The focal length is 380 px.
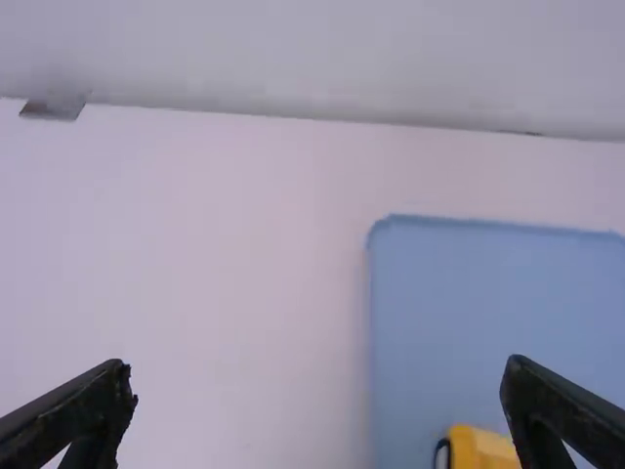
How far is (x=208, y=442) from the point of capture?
0.863 feet

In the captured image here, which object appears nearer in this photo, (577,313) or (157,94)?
(577,313)

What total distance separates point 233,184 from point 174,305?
136 millimetres

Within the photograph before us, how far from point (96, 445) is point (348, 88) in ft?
1.40

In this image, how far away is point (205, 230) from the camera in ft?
1.17

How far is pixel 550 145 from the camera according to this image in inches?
17.40

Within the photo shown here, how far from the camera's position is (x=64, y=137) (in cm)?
41.2

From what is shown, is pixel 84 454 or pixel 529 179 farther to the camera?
pixel 529 179

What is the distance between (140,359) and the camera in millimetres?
291

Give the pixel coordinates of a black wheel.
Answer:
(442,455)

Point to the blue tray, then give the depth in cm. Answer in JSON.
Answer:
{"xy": [438, 313], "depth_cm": 31.8}

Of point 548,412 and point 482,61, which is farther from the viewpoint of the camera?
point 482,61

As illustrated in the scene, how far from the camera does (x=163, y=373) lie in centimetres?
28.6

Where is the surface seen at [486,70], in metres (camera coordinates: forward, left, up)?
(0.410, -0.187, 0.182)

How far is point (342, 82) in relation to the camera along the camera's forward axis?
433 millimetres

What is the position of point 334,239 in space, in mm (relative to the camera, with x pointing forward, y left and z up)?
(357, -19, -1)

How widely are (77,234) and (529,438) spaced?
0.38m

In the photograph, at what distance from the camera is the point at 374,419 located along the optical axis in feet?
0.89

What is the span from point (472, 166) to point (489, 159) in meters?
0.03
